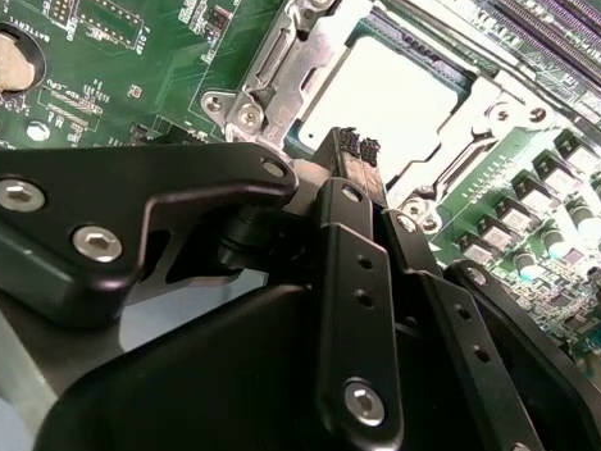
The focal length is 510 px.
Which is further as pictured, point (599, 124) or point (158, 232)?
point (599, 124)

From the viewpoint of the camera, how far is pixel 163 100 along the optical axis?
183 millimetres

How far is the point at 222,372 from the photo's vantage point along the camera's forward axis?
0.07 metres

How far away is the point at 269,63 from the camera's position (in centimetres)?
16.5

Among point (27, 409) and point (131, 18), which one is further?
point (131, 18)

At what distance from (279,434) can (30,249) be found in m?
0.04

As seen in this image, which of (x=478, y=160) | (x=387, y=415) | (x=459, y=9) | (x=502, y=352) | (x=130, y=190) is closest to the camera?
(x=387, y=415)

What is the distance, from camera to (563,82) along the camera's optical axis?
166 mm

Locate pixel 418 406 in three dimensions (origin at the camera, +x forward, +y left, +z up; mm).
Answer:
(82, -19, -30)

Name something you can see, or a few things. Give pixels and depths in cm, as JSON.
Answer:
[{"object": "cpu", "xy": [379, 95], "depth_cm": 16.6}]

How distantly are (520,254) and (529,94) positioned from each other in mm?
73

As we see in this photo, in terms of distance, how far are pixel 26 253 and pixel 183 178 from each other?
0.04 m

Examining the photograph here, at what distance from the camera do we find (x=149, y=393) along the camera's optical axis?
2.45 inches

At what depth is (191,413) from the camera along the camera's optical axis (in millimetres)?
63

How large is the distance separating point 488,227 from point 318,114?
81mm

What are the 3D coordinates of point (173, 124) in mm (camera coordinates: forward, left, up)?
(188, 46, 36)

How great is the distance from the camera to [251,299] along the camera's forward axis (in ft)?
0.29

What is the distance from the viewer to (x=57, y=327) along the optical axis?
73 mm
